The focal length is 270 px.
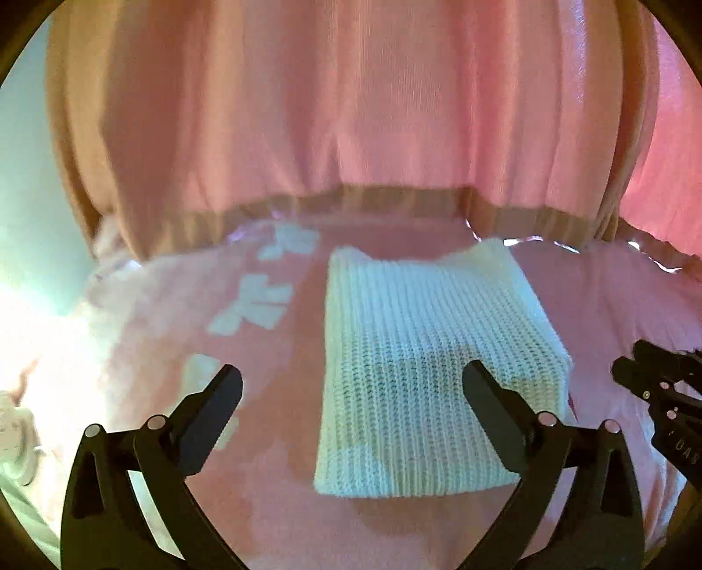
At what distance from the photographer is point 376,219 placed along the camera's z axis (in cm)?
44.7

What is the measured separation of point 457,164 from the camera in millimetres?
395

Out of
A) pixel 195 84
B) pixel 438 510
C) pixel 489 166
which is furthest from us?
pixel 489 166

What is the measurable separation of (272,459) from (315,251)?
0.939ft

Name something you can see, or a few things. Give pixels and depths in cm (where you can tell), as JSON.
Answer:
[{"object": "pink curtain", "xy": [351, 108], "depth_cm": 33.2}, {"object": "pink table cover", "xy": [280, 518]}, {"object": "white knitted garment", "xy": [421, 363]}]

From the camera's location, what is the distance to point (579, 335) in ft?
0.78

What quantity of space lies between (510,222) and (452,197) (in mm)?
114

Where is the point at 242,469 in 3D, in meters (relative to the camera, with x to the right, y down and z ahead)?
(-0.082, 0.140, 0.160)

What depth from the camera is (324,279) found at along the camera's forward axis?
340 mm

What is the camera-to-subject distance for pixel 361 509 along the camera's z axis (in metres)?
0.14

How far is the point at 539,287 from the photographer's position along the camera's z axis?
30.8 centimetres

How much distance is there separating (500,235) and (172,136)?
562 millimetres

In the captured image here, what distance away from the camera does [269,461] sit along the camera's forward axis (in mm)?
166

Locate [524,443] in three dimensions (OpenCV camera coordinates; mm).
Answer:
(50, 45, 55)

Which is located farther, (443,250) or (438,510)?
(443,250)

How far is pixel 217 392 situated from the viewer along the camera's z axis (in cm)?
8.2

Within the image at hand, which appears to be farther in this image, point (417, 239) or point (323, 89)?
point (417, 239)

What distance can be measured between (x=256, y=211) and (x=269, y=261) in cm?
10.7
